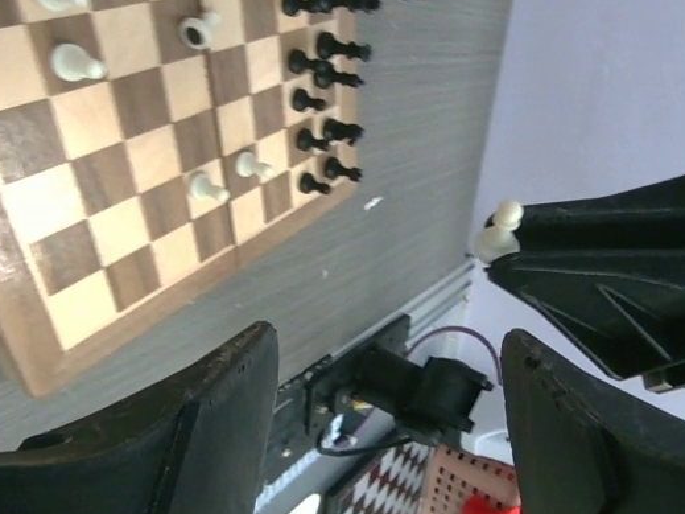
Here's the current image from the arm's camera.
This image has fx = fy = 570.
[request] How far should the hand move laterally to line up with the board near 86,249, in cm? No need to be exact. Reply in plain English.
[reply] Relative to the jaws, the side-to-side position of the board near 86,249 is 15 cm left.
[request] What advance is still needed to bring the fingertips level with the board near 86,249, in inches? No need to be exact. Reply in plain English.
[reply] In the gripper's forward direction, the gap from the tips to the board near 86,249 measures 4 in.
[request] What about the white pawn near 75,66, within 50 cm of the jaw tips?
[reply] Yes.
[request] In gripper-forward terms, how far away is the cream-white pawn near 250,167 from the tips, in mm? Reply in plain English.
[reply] The approach depth from the fingertips to the cream-white pawn near 250,167 is about 192 mm.
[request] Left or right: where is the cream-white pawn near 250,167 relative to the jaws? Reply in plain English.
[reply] Horizontally, the cream-white pawn near 250,167 is offset from the gripper to the left.
